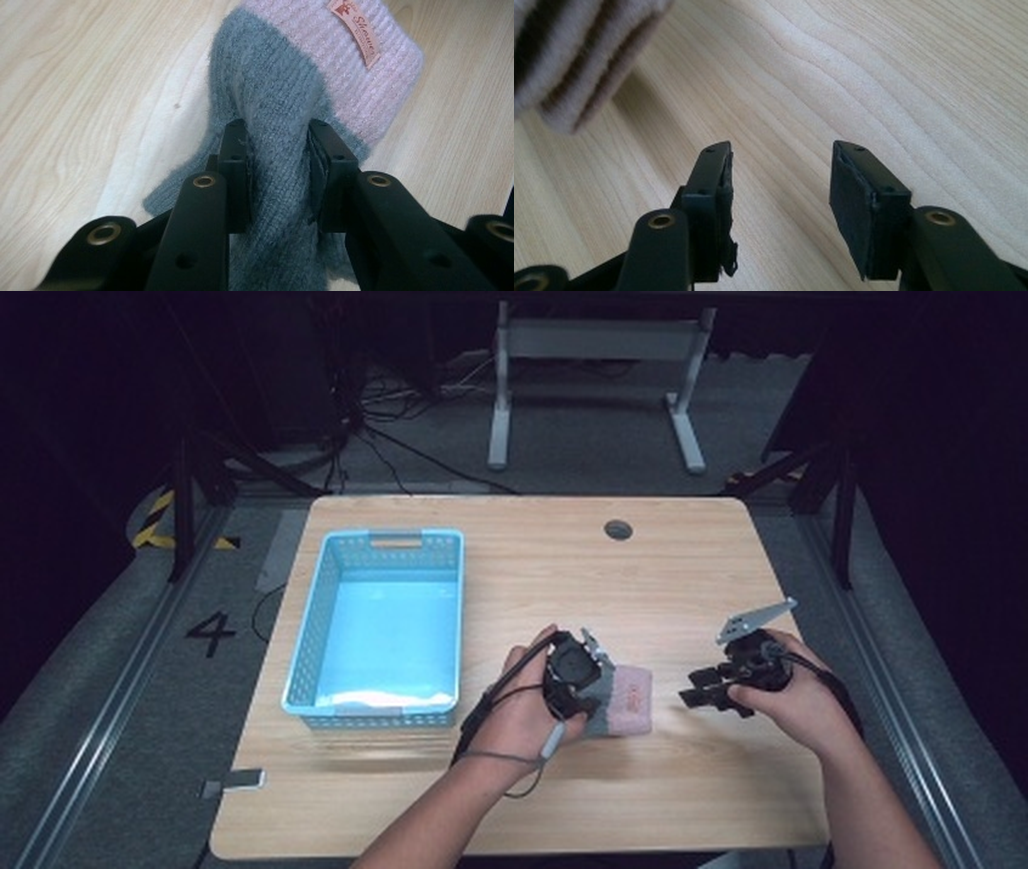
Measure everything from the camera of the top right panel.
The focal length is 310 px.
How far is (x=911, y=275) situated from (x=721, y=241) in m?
0.044

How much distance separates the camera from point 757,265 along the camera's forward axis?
14.0 centimetres

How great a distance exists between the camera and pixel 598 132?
170 millimetres

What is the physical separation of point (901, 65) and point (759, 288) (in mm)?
125

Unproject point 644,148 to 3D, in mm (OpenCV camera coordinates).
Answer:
(-67, 2, 163)

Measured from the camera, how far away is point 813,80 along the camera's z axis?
161mm

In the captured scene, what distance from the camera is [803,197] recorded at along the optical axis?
0.146m

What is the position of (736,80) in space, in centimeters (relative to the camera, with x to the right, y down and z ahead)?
(-1.8, -3.5, 16.7)

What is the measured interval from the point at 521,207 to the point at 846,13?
205 mm

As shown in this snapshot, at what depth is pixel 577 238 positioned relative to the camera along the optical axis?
15.5cm

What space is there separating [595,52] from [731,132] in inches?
2.86

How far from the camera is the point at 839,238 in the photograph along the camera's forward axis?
13.9 cm

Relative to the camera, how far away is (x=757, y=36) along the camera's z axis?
0.172 meters

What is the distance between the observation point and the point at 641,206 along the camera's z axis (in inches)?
6.09

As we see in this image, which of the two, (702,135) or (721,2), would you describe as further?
(721,2)

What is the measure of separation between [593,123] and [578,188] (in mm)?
37

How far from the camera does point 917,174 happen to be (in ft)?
0.467

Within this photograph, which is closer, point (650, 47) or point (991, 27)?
point (991, 27)

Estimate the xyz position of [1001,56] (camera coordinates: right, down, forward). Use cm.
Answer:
(10.8, -4.2, 15.2)

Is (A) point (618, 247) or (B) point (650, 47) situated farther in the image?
(B) point (650, 47)

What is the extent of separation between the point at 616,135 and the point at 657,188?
41 millimetres
